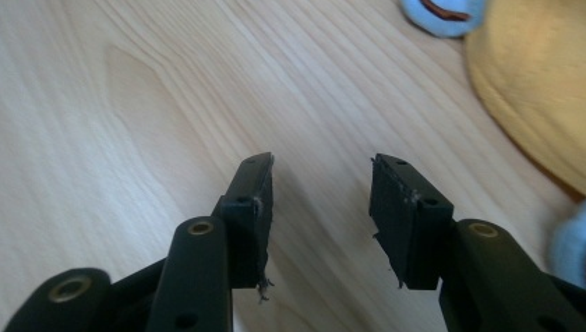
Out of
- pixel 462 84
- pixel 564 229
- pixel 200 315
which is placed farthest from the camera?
pixel 462 84

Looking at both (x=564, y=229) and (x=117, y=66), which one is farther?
(x=117, y=66)

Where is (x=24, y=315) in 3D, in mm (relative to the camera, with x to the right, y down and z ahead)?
(-43, 24, 48)

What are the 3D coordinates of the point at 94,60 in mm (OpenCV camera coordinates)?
(-86, -46, 131)

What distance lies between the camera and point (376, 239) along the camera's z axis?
0.109m

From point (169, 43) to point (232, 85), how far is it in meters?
0.036

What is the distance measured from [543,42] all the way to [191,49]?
13.4cm

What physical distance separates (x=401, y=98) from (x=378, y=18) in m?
0.042

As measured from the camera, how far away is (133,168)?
0.116m

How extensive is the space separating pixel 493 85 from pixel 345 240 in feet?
0.276

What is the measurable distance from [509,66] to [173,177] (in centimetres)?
13.3

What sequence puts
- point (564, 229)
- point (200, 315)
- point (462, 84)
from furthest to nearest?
point (462, 84) > point (564, 229) > point (200, 315)

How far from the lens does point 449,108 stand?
0.126 metres

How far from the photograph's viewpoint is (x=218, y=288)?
0.173 ft

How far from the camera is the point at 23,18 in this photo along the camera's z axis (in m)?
0.137

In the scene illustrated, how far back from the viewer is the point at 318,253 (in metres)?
0.107

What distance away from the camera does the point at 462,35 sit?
0.449ft

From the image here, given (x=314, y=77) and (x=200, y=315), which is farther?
(x=314, y=77)

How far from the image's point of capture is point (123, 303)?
0.060 m

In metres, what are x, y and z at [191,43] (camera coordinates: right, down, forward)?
(-0.045, -0.054, 0.134)

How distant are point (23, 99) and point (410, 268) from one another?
15.8 cm

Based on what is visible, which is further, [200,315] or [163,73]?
[163,73]

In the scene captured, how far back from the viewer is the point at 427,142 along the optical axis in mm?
121
